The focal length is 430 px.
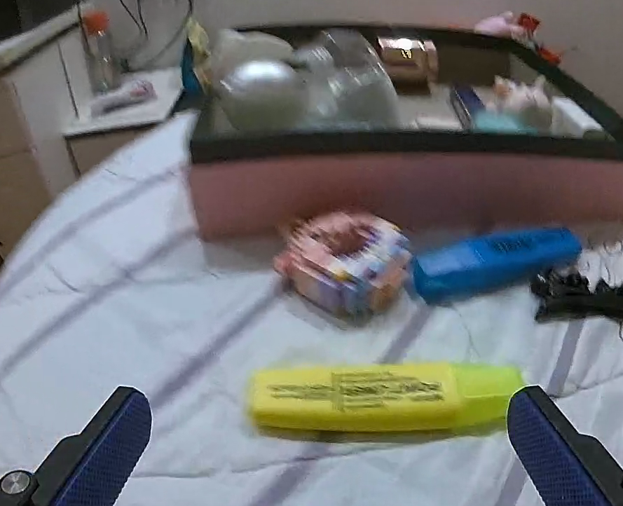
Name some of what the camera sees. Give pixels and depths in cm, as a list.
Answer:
- pink box (417, 186): 21.1 cm
- pink patterned block (347, 270): 17.6 cm

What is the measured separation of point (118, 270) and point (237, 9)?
3.923ft

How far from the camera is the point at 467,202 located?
21.9 centimetres

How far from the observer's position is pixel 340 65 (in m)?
0.248

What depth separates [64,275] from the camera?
0.203m

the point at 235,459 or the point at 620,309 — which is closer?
the point at 235,459

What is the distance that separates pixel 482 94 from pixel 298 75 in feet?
0.769

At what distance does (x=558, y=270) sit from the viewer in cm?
19.9

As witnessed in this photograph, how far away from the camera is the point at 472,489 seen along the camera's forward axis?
0.405 feet

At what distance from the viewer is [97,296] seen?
192 mm

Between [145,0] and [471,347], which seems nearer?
[471,347]

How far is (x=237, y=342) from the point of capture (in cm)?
17.4

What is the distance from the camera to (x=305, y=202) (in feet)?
0.701

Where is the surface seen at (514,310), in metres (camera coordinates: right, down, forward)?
(0.093, 0.026, 0.183)

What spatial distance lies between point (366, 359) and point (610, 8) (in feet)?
5.451

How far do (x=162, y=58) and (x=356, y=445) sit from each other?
1.352 metres

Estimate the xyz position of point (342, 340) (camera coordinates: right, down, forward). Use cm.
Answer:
(1.3, 3.6, 17.4)
